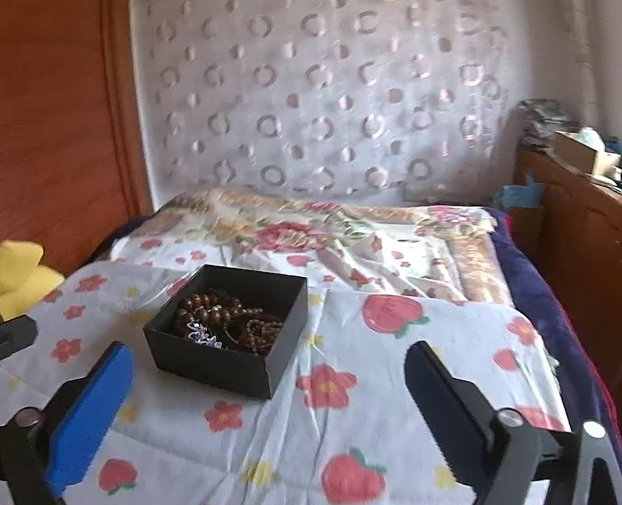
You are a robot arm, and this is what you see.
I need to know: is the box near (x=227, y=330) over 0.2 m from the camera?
Yes
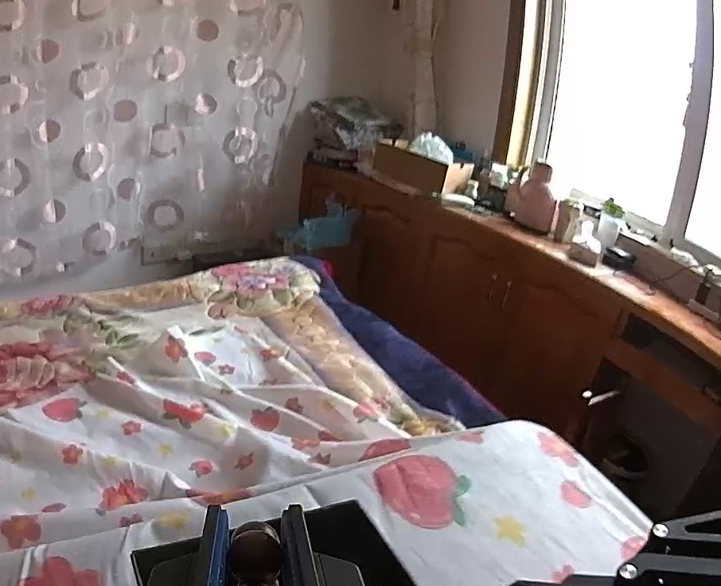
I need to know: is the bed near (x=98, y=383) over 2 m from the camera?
No
